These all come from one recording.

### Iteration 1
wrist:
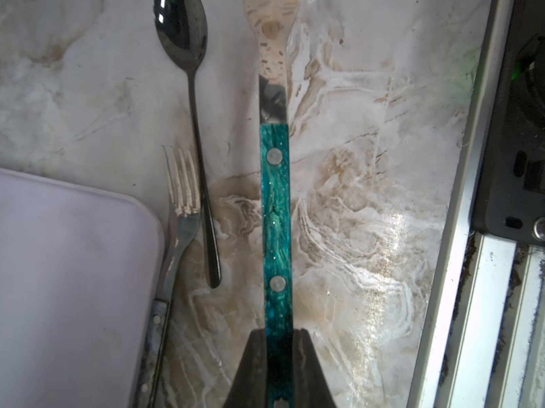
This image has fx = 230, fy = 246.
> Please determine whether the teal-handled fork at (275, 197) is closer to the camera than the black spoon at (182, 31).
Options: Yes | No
Yes
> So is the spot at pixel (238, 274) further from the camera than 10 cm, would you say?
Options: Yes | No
Yes
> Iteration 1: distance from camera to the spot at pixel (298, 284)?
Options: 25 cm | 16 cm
16 cm

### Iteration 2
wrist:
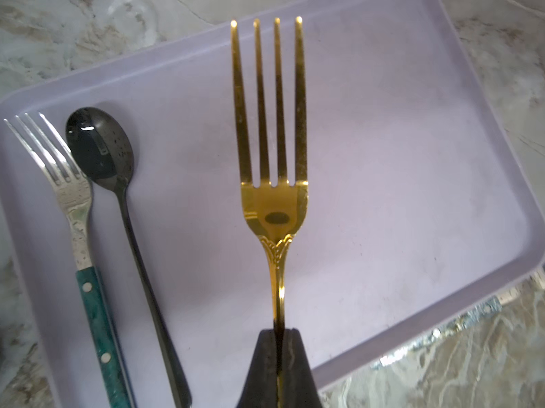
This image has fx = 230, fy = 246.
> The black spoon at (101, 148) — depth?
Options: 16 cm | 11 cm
16 cm
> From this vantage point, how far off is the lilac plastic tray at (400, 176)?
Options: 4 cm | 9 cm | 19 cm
19 cm
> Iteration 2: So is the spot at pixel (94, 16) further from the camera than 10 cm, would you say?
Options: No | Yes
Yes
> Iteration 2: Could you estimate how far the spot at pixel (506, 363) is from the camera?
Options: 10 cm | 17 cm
17 cm
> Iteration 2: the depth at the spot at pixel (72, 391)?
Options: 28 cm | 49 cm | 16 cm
16 cm
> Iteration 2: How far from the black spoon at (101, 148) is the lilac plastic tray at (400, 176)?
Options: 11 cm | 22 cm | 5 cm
22 cm
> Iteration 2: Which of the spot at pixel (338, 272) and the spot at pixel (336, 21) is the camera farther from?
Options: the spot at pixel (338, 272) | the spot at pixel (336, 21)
the spot at pixel (336, 21)
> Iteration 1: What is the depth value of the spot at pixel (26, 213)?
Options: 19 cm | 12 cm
19 cm
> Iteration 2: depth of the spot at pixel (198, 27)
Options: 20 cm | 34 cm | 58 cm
20 cm
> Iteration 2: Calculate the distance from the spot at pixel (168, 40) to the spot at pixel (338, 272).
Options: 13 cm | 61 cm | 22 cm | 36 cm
22 cm
